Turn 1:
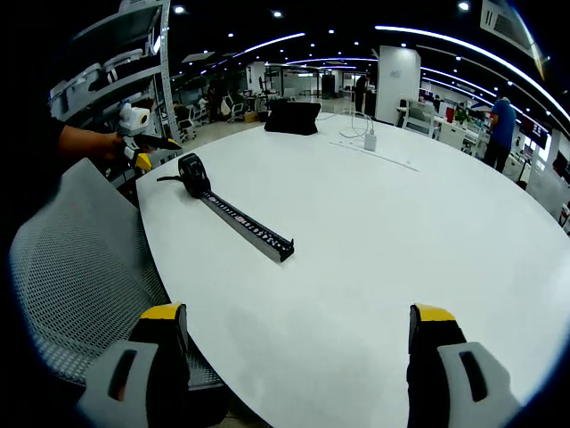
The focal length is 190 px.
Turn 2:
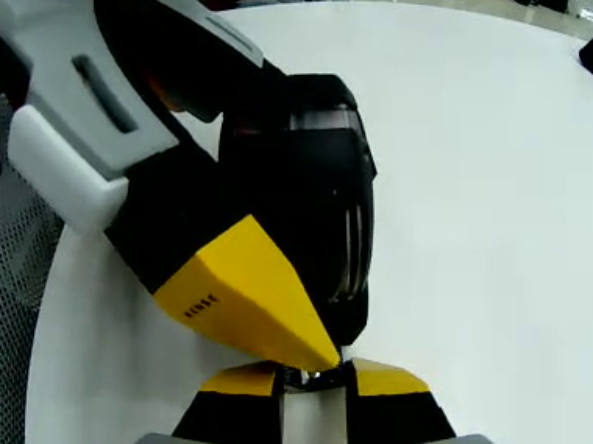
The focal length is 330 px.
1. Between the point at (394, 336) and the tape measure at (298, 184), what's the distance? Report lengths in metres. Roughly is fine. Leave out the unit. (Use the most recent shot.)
0.1
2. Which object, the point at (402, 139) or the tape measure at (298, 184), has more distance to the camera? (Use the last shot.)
point at (402, 139)
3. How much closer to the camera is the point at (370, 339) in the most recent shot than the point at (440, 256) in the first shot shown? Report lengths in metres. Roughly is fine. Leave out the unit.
0.1
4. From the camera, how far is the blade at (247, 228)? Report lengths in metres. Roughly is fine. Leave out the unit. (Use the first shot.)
0.3
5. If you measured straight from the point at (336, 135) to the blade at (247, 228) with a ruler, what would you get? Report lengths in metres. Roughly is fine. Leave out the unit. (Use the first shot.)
0.6
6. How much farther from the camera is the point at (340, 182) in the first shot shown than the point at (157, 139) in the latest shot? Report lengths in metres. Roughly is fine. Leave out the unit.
0.3
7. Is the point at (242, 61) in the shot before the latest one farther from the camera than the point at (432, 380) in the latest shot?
Yep.
